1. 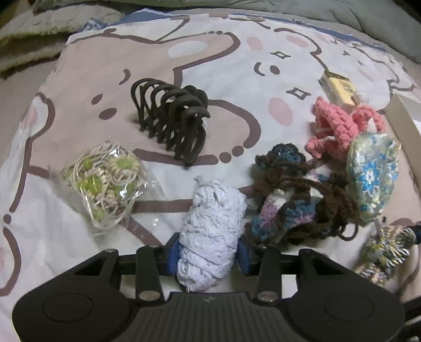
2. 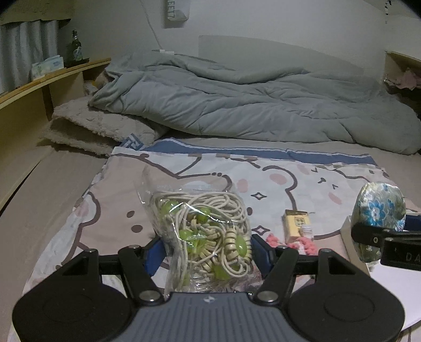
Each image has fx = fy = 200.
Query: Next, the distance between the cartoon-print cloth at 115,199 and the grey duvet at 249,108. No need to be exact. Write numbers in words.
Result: fifty-eight centimetres
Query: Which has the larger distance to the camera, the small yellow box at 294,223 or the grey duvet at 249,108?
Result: the grey duvet
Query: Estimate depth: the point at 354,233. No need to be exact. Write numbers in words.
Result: fifteen centimetres
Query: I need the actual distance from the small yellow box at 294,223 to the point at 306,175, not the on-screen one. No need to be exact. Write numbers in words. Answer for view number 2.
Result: twenty-three centimetres
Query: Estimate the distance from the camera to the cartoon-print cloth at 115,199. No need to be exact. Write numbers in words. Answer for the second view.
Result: forty-three centimetres
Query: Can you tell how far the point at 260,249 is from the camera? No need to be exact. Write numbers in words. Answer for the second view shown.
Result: eleven centimetres
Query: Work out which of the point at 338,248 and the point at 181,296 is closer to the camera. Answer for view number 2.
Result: the point at 181,296
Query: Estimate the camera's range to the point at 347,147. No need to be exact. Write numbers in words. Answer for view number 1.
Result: fifteen centimetres
